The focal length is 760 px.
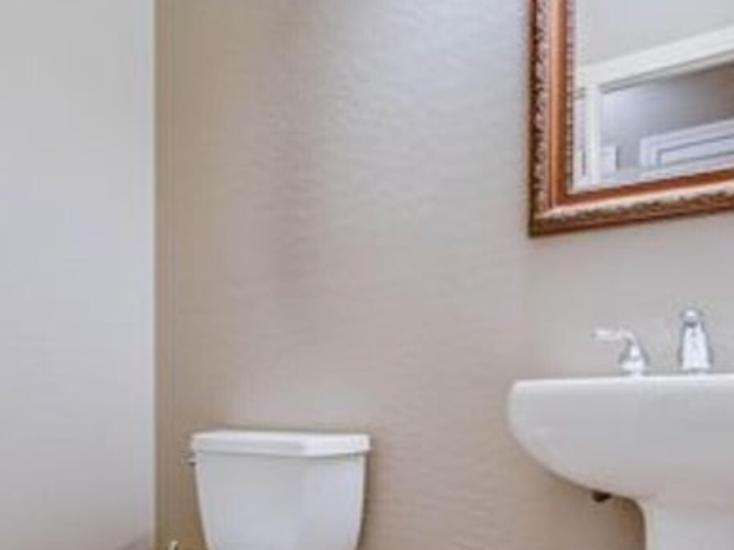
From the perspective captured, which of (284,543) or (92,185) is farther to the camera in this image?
(92,185)

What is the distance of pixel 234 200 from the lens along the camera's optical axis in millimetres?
2001

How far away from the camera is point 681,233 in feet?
4.65

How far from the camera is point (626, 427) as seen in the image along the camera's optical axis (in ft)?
3.85

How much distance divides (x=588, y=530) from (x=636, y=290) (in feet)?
1.49

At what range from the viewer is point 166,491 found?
6.79 feet

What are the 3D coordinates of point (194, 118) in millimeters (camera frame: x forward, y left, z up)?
(2089, 480, 434)

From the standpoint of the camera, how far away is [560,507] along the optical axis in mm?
1503

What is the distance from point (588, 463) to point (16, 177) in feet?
4.60

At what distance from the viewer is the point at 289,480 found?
161 centimetres

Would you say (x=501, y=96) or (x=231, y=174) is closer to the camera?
(x=501, y=96)

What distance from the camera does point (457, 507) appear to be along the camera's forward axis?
5.33 ft

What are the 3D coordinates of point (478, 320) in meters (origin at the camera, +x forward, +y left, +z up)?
(1.62, -0.23, -0.09)

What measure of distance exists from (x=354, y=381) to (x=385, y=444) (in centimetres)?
16

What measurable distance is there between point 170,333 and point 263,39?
2.75ft

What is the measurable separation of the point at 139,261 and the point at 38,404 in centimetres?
49

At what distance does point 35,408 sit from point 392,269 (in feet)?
3.01

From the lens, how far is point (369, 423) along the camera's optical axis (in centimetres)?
175

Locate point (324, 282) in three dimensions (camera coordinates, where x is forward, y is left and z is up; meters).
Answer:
(1.84, 0.11, -0.02)

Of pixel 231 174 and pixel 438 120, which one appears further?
pixel 231 174

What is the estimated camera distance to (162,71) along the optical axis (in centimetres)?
216
